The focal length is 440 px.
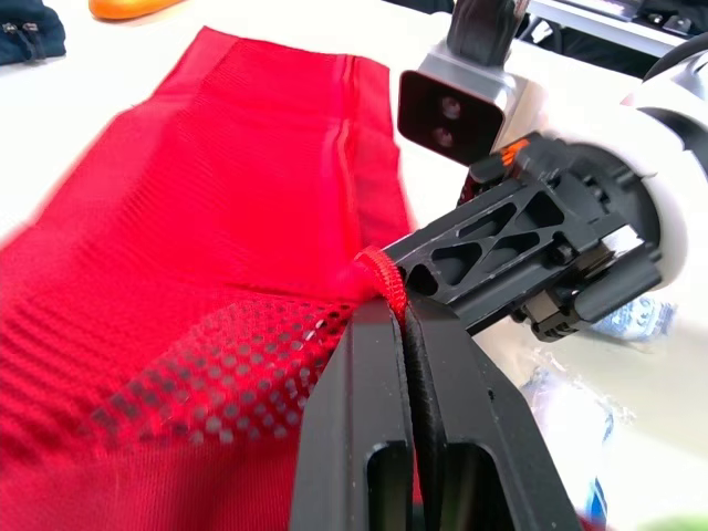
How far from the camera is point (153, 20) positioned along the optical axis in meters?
0.425

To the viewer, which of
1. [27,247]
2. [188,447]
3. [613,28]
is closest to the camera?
[188,447]

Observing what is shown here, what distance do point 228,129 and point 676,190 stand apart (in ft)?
0.809

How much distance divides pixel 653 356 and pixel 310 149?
0.222 metres

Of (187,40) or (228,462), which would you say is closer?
(228,462)

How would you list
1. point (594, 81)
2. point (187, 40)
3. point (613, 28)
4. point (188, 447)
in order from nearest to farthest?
point (188, 447) < point (187, 40) < point (594, 81) < point (613, 28)

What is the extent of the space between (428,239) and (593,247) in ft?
0.133

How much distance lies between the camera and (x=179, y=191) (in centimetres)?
22.5

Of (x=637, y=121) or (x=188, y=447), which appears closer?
(x=188, y=447)

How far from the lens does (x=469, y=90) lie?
0.460ft

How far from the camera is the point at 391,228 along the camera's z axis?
0.231 meters

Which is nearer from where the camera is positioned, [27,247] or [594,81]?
[27,247]

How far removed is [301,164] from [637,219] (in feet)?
0.617

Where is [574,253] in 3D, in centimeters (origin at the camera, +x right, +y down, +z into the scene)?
(5.4, -0.3, 10.7)

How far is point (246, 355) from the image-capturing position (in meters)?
0.101

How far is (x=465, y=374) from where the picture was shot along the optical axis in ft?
0.219

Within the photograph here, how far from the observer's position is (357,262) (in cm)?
10.6

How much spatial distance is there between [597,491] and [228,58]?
380 mm

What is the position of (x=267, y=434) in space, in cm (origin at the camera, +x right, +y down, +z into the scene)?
(-2.0, 3.7, 9.7)

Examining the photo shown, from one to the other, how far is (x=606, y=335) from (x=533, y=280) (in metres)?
0.140

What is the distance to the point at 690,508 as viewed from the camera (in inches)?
6.31

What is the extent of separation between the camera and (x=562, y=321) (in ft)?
0.416

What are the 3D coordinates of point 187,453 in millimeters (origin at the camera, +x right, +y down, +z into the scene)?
(-36, 40, 93)
